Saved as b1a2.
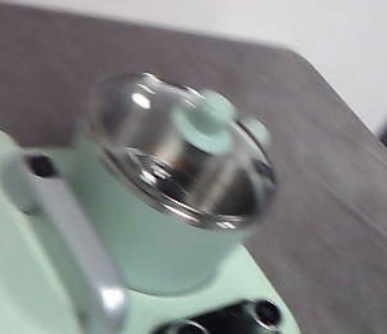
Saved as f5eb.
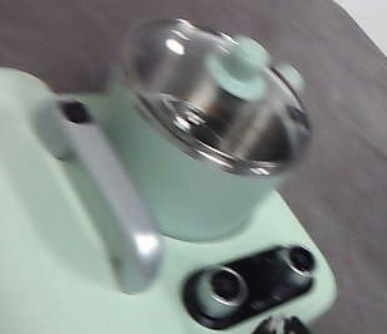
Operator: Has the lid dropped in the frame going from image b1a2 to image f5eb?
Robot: no
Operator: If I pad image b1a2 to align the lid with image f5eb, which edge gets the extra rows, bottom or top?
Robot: bottom
